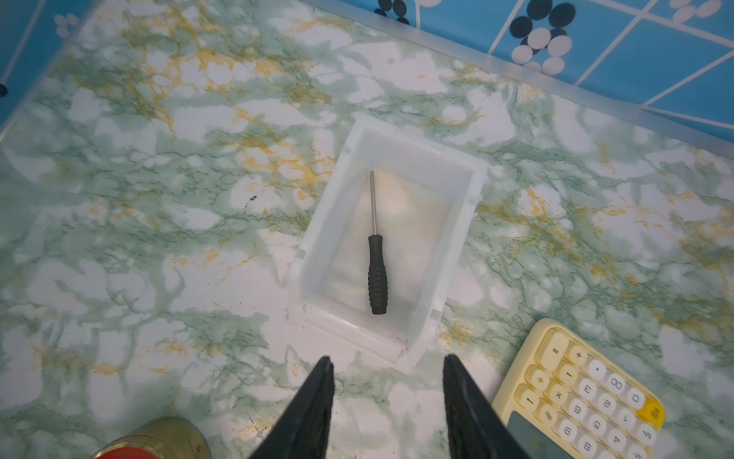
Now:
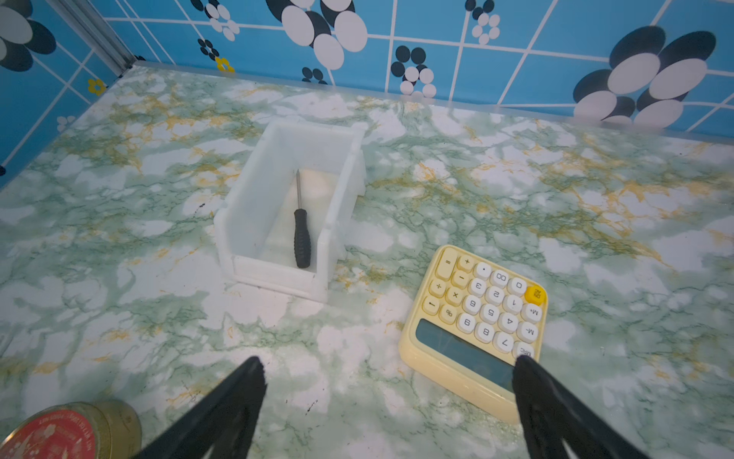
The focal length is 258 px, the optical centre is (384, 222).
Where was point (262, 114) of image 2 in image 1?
[323, 68]
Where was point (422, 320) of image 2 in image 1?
[515, 413]
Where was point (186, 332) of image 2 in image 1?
[246, 359]
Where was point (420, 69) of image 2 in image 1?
[555, 34]
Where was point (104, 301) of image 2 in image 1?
[153, 303]
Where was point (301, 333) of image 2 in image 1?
[372, 386]
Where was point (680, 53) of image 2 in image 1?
out of view
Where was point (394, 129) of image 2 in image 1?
[500, 128]
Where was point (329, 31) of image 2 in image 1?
out of view
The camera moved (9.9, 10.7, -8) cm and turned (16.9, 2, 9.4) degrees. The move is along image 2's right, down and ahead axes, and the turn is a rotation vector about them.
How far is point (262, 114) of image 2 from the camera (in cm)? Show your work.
In image 1: (323, 68)
Lens distortion: small, but non-square pixels can throw off triangulation
Estimated depth ≈ 43.7 cm
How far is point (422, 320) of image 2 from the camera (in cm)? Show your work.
In image 1: (515, 413)
Lens distortion: small, but non-square pixels can throw off triangulation
Estimated depth ≈ 25.9 cm
